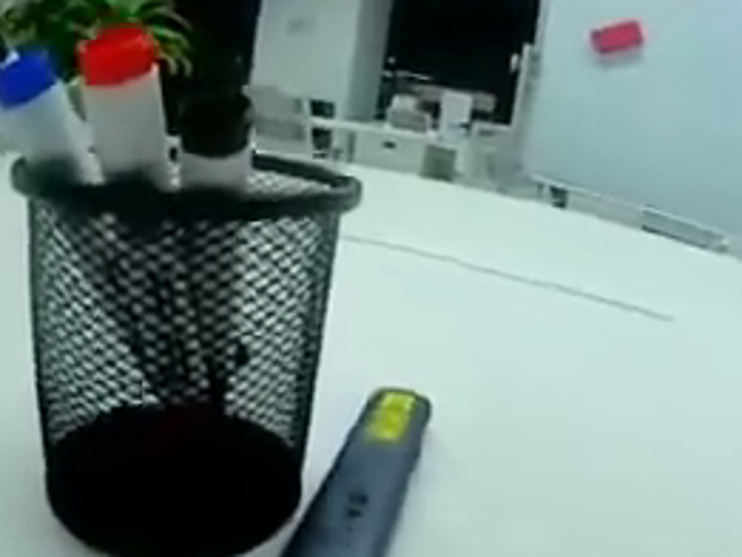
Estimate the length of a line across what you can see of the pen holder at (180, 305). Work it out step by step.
Real span ≈ 6.9 cm
Opposite edges: (34, 365), (315, 358)
Span in pixels = √((315 - 34)² + (365 - 358)²) = 281 px
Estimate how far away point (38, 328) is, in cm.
13.4
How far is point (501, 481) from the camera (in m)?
0.202
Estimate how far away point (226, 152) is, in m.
0.105
